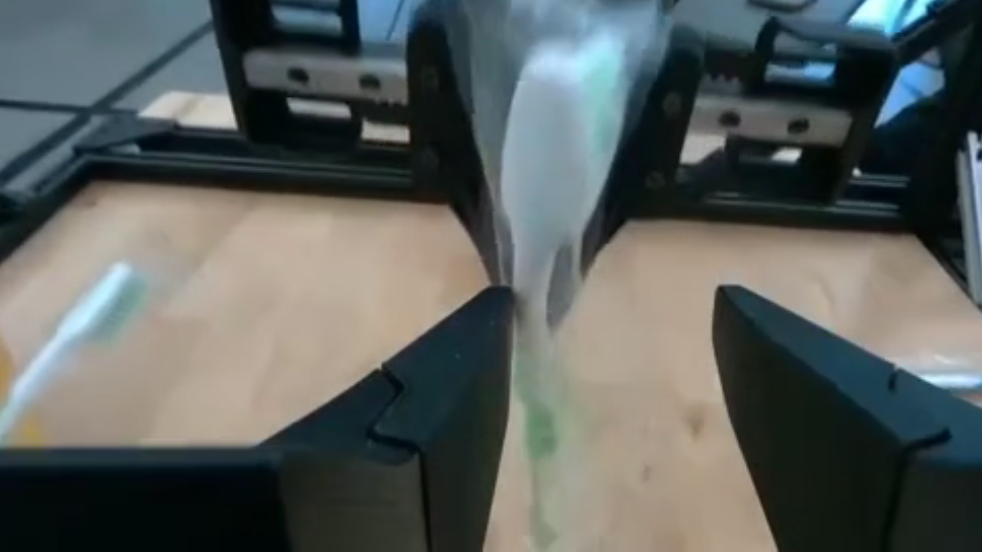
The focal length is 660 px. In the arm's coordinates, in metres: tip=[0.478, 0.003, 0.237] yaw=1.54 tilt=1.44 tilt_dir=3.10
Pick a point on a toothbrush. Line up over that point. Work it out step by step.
Toothbrush: at (548, 208)
Where the gripper would land: below the image
Offset right in the image ≈ -0.011 m
Offset up in the image ≈ 0.012 m
Image right, in the arm's axes = (cos(yaw), sin(yaw)) = (cos(1.54), sin(1.54)) = (0.031, 1.000)
Image up, in the arm's axes = (-sin(yaw), cos(yaw)) = (-1.000, 0.031)
Move = offset right · image right + offset up · image up = -0.011 · (0.031, 1.000) + 0.012 · (-1.000, 0.031) = (-0.012, -0.011) m
Goal = tip + move = (0.478, 0.003) + (-0.012, -0.011) = (0.466, -0.008) m
Length of the move = √((-0.012)² + (-0.011)²) = 0.016 m
Already lined up (within 0.02 m)? 0.016 < 0.02, so yes
